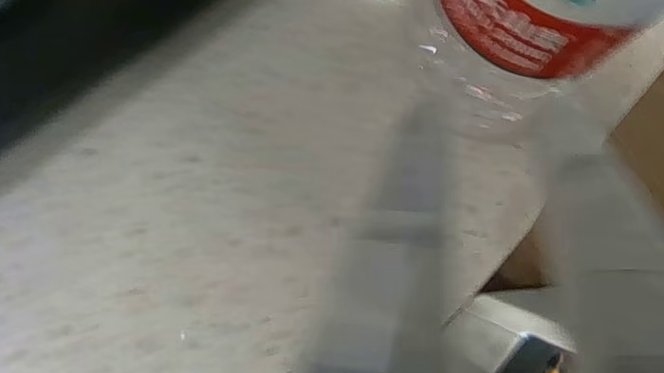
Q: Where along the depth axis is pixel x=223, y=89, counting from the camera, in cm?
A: 23.4 centimetres.
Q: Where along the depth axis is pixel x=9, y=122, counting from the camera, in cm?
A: 21.8 centimetres.
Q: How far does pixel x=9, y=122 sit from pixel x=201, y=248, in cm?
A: 7.4 centimetres.
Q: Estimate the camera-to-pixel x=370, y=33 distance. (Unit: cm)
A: 24.6 centimetres.
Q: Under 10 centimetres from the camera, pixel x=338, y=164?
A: Nope.
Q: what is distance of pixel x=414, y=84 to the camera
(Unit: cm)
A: 24.4 centimetres.
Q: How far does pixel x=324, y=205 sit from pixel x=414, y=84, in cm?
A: 6.1 centimetres.
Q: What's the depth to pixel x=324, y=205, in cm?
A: 23.0 centimetres.
